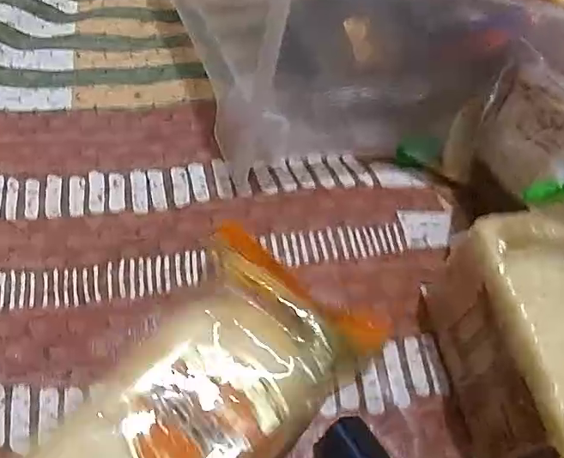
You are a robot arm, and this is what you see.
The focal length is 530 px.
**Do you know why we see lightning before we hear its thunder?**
Light travels much faster than sound, so the flash reaches us first.

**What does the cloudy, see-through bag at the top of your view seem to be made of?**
Thin plastic

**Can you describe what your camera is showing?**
A shiny see-through packet with orange ends lies on a reddish-brown patterned cloth, with a cloudy plastic bag and a pale container-like object nearby.

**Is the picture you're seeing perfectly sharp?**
No, it looks somewhat soft and blurry, with bright glare on the shiny packet.

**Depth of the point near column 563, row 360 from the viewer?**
4.1 inches

